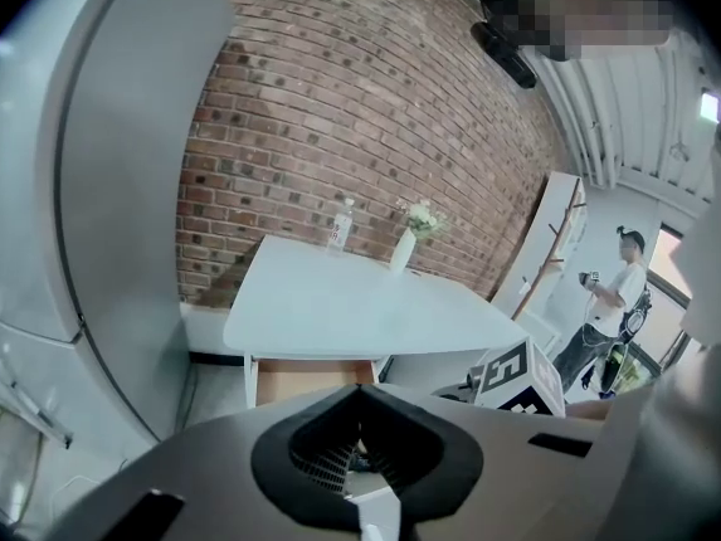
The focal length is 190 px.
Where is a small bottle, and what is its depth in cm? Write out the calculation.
Position in the image: (344, 220)
Endpoints: (334, 252), (349, 197)
Apparent size = sqrt((349 - 334)^2 + (252 - 197)^2) = 57 px
True size ≈ 21.0 cm
Distance = focal length * true size / apparent size = 190 * 21.0 / 57 = 70.0 cm
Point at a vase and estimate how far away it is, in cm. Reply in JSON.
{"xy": [402, 252], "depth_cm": 79.2}
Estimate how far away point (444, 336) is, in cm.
46.7
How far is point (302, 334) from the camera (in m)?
0.301
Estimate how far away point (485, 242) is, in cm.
115.6
